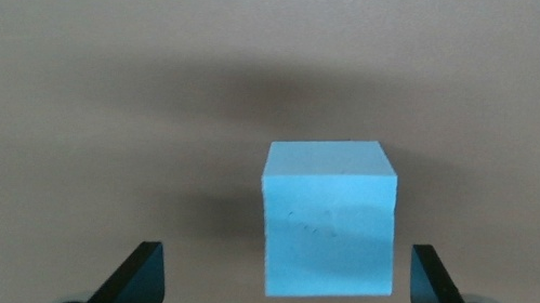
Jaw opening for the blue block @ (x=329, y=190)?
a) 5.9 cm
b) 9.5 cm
a
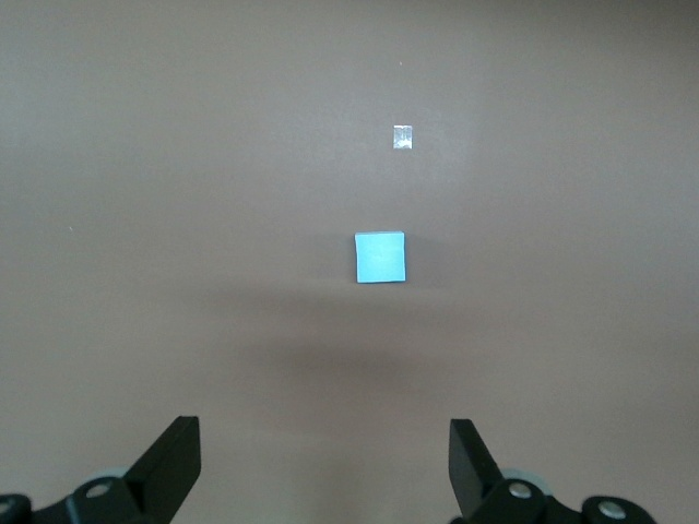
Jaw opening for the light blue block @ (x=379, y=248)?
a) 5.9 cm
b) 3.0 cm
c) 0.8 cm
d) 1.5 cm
a
